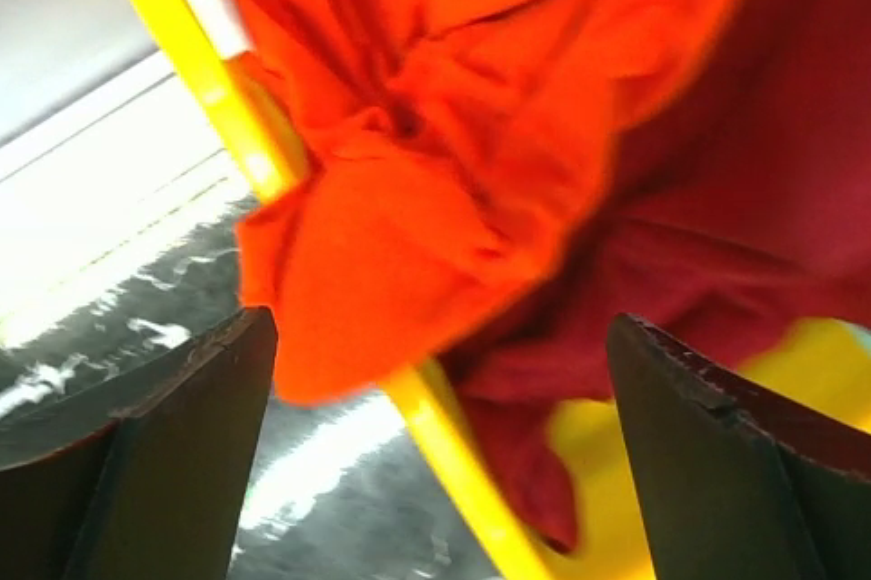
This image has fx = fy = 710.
Measured at the fingertips, my distance to the orange cloth at (x=461, y=91) is 2.8 inches.
